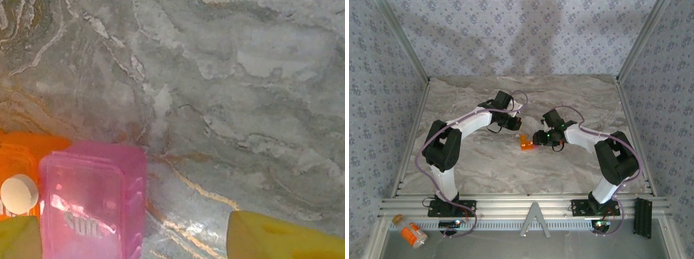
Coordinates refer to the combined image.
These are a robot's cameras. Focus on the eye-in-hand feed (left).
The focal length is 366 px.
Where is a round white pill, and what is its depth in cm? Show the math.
Location: (18, 191)
Opposite edges: (3, 203), (35, 186)
Apparent span = sqrt((35 - 3)**2 + (203 - 186)**2) = 36 px
True span ~ 1.1 cm
Depth = focal length * true span / apparent span = 366 * 1.1 / 36 = 11.2 cm
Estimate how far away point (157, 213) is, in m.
0.121
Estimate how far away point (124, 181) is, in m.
0.101
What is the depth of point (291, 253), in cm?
6.9
